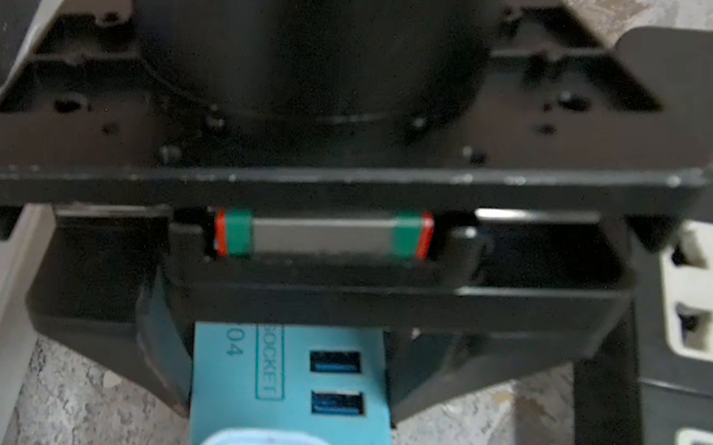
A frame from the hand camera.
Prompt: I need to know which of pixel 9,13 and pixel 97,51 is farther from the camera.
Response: pixel 9,13

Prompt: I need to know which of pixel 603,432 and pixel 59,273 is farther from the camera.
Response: pixel 603,432

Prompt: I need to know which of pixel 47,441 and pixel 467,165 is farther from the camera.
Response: pixel 47,441

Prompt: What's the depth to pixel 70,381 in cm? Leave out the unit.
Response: 15.6

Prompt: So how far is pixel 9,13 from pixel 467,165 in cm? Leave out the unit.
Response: 16.0

